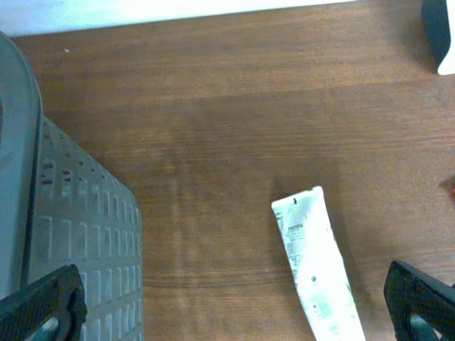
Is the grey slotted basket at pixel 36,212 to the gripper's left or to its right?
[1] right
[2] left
2
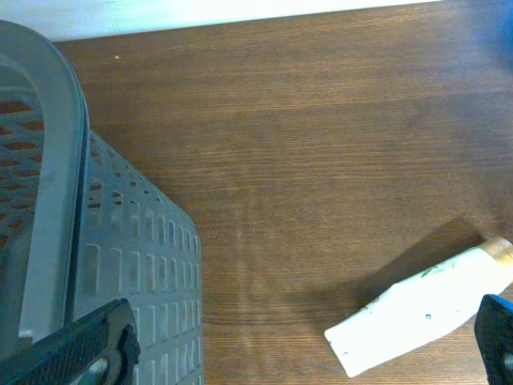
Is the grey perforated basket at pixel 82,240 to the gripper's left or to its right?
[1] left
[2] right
1
